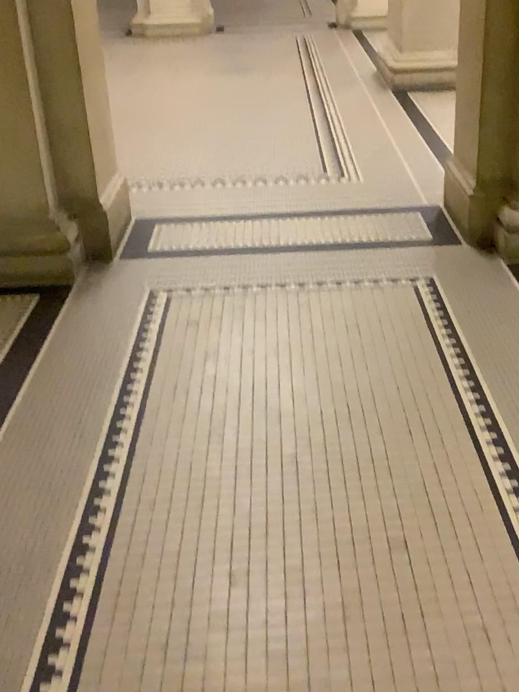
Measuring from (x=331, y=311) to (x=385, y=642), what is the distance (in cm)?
179

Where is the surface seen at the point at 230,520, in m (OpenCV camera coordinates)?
(-0.08, 0.46, 2.41)

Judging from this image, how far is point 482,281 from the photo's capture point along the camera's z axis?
150 inches

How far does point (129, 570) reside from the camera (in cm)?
226

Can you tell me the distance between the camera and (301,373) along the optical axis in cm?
312

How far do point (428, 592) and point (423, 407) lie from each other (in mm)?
856

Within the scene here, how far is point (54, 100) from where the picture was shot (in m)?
3.82

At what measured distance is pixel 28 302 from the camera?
3820mm

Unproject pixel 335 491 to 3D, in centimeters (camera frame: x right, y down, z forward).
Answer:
(21, 40, 250)

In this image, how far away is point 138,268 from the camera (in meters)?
4.08

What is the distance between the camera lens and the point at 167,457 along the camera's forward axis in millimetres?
2697

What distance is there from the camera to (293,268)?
4.01 metres

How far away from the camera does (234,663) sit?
6.44 ft

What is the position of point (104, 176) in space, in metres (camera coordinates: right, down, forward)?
(-0.74, -0.81, 4.26)
